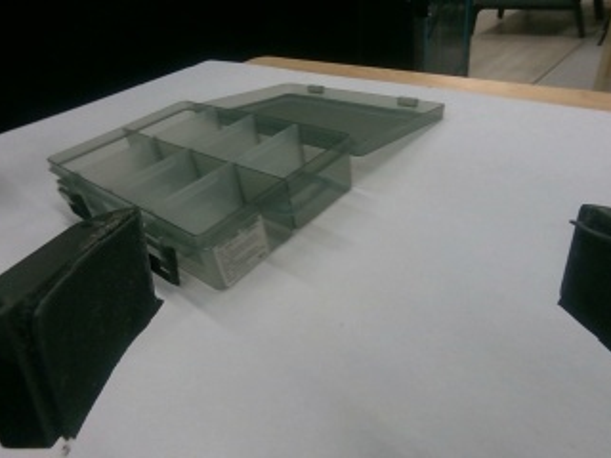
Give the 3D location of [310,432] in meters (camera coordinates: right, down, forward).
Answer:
(0.002, 0.076, 0.156)

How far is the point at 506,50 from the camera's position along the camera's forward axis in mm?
2359

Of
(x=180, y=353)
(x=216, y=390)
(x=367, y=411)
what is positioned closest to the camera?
(x=367, y=411)

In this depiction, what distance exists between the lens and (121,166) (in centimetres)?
31.5

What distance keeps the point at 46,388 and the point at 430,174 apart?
27.3 cm

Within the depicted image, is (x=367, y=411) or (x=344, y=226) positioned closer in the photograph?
(x=367, y=411)

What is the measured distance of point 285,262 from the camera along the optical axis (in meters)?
0.244

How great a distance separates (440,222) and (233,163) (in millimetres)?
134

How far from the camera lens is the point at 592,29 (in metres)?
2.439

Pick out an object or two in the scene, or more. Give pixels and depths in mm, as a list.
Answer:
- box (199, 182): 256 mm

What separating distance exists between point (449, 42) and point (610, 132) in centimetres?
165.7

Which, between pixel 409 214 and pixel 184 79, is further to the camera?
pixel 184 79

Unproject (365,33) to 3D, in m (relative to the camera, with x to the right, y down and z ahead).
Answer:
(0.204, -0.662, 1.390)

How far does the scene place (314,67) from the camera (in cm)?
58.5

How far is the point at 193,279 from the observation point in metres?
0.244

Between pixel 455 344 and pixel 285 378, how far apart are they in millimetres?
74

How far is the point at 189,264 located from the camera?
0.771ft

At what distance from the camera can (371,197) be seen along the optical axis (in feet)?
0.932
